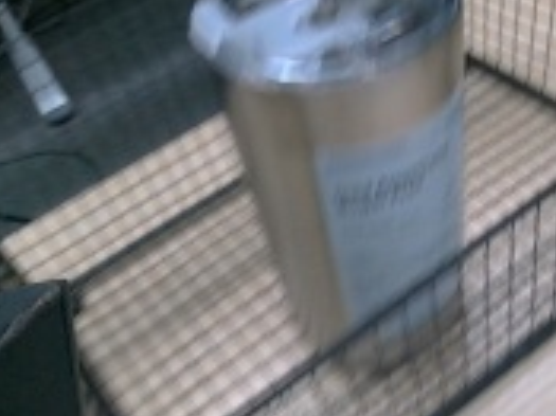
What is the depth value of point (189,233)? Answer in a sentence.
From where the picture was taken, point (189,233) is about 42.8 centimetres away.
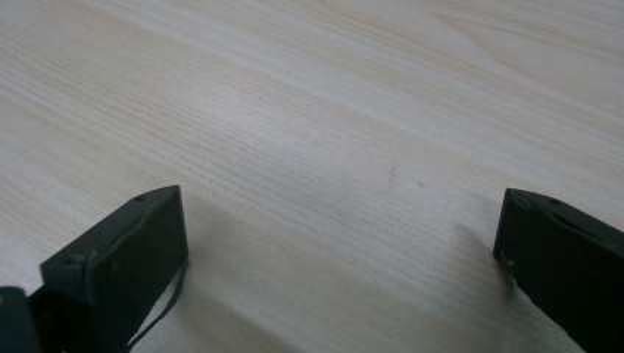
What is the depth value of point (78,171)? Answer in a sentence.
From where the picture was taken, point (78,171) is about 11.9 centimetres away.
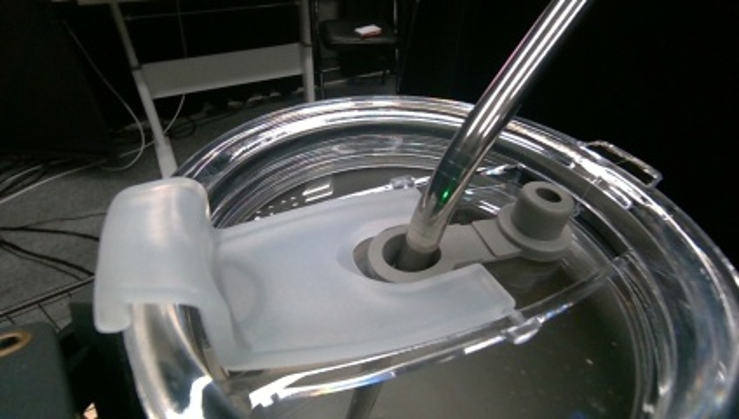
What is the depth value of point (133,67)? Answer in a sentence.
From where the picture was taken, point (133,67) is about 150.3 centimetres away.
